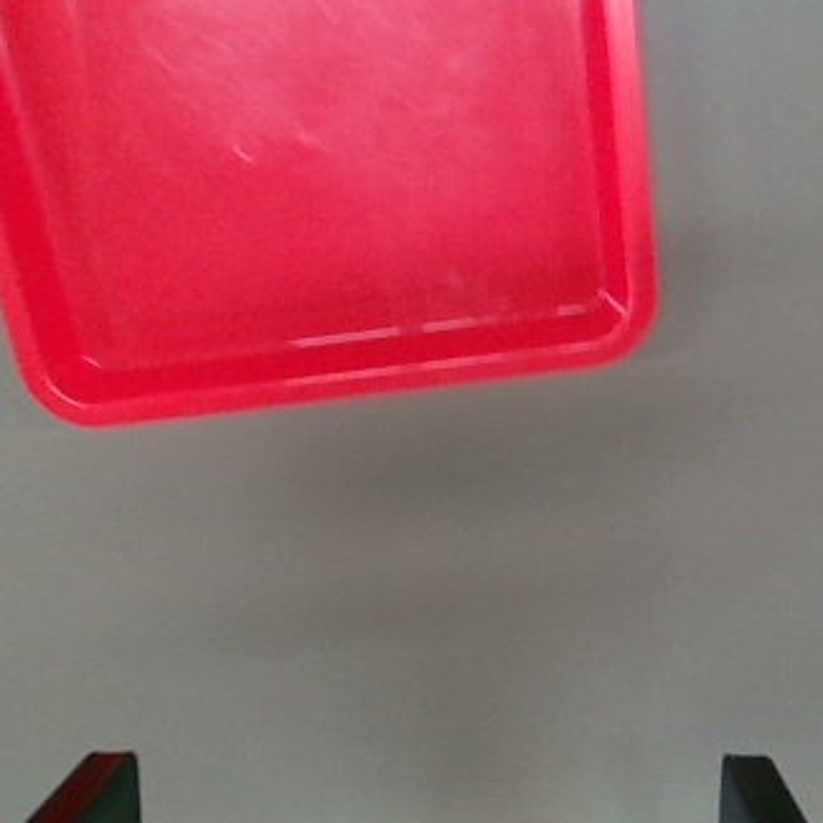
Question: State the lateral offset of the red tray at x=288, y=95 with respect to the gripper tips.
Answer: Estimate: 3.7 in left.

Question: Along the direction of approach, how far does the red tray lie ahead of the tips?
Answer: About 13.5 in.

Question: up or down in the picture so the gripper points at the red tray
Answer: The answer is up.

